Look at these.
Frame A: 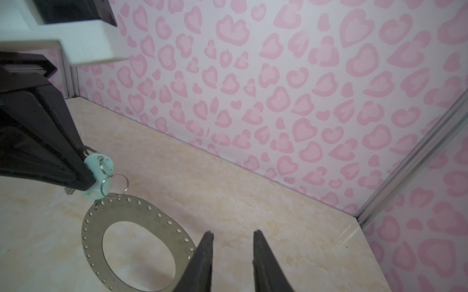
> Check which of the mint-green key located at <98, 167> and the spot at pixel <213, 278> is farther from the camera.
The spot at pixel <213, 278>.
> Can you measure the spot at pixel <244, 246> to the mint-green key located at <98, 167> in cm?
31.1 cm.
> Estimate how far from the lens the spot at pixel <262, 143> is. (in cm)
57.2 cm.
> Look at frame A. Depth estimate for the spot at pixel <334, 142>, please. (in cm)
51.0 cm.
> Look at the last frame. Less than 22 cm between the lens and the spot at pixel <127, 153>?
No.
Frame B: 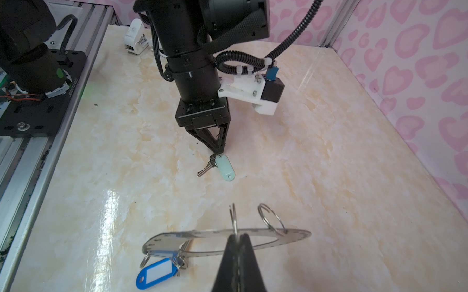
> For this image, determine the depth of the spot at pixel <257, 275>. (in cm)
6.7 cm.
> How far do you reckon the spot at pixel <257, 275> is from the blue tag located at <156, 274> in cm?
20.4 cm.
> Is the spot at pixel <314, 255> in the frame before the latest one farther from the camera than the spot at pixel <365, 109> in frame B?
No.
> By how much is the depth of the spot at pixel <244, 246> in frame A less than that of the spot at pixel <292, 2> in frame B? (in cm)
21.2 cm.
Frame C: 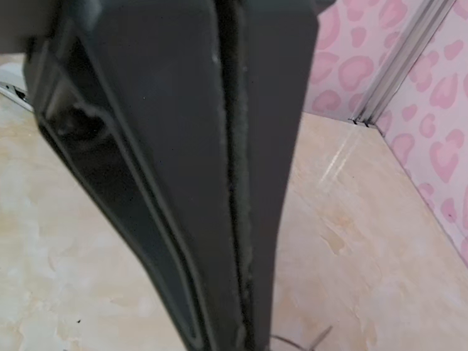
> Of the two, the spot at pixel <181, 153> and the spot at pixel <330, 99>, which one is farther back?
The spot at pixel <330, 99>.
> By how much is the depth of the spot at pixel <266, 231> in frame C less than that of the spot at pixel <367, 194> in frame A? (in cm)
45.9 cm.
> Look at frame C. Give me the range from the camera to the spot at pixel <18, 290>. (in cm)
33.7 cm.
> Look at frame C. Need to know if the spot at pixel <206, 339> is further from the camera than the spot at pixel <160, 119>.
Yes.
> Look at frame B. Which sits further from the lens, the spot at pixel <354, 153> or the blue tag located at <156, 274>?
The spot at pixel <354, 153>.
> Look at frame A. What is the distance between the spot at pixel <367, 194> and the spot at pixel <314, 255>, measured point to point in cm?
31.8 cm.
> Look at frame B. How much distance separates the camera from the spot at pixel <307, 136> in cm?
37.8 cm.
